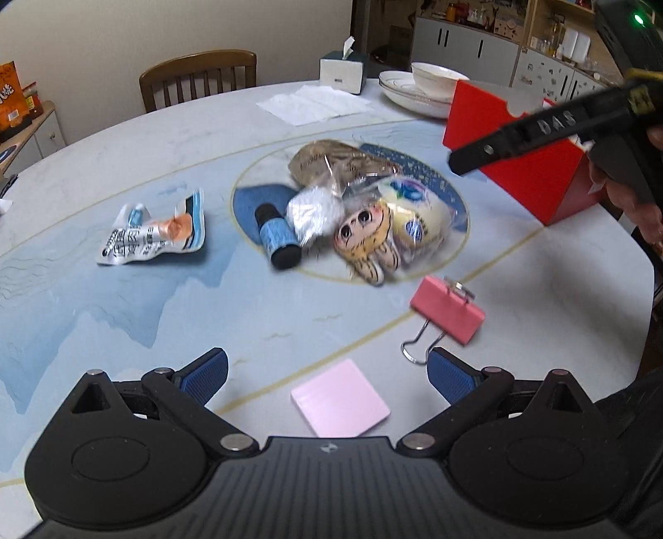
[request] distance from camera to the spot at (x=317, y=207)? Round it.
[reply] It's about 24 centimeters away.
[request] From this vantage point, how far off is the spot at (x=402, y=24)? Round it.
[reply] I'd say 207 centimeters.
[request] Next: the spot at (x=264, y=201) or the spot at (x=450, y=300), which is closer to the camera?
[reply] Pretty sure it's the spot at (x=450, y=300).
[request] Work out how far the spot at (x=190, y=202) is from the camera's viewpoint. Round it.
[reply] 26 centimeters, roughly.
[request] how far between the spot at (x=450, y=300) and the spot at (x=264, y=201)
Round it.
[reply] About 20 centimeters, straight-line.
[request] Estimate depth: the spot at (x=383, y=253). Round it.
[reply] I'd estimate 22 centimeters.
